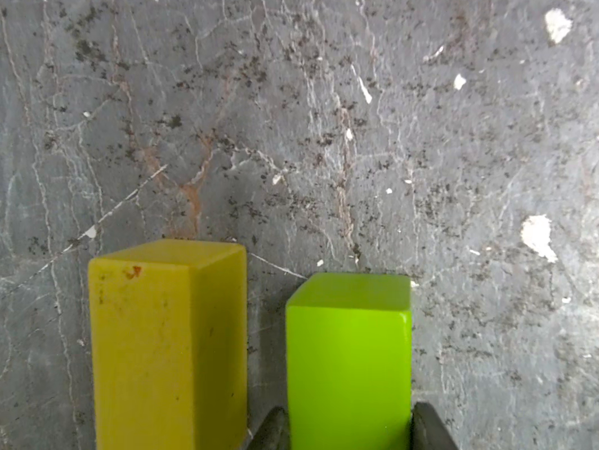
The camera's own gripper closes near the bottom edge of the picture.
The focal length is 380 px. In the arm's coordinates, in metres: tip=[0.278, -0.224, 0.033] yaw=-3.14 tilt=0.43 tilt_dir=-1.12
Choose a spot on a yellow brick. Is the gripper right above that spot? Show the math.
Yellow brick: pixel (167, 369)
Going straight down, the gripper lands at: (349, 431)
Offset right in the image ≈ -0.043 m
Offset up in the image ≈ 0.017 m
Image right, in the arm's axes = (cos(yaw), sin(yaw)) = (cos(-3.14), sin(-3.14)) = (-1.000, -0.002)
Image up, in the arm's axes = (-sin(yaw), cos(yaw)) = (0.002, -1.000)
Move = offset right * image right + offset up * image up = -0.043 * (-1.000, -0.002) + 0.017 * (0.002, -1.000) = (0.043, -0.017) m
Target = tip + move = (0.278, -0.224) + (0.043, -0.017) = (0.321, -0.241) m
Length of the move = sqrt(0.043^2 + (-0.017)^2) = 0.046 m
Lined up (within 0.02 m)? 0.046 >= 0.02, so no
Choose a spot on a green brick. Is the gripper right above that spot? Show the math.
Green brick: pixel (348, 351)
Going straight down, the gripper lands at: (349, 431)
Offset right in the image ≈ 0.002 m
Offset up in the image ≈ 0.024 m
Image right, in the arm's axes = (cos(yaw), sin(yaw)) = (cos(-3.14), sin(-3.14)) = (-1.000, -0.002)
Image up, in the arm's axes = (-sin(yaw), cos(yaw)) = (0.002, -1.000)
Move = offset right * image right + offset up * image up = 0.002 * (-1.000, -0.002) + 0.024 * (0.002, -1.000) = (-0.002, -0.024) m
Target = tip + move = (0.278, -0.224) + (-0.002, -0.024) = (0.276, -0.248) m
Length of the move = sqrt((-0.002)^2 + (-0.024)^2) = 0.024 m
Lined up (within 0.02 m)? 0.024 >= 0.02, so no
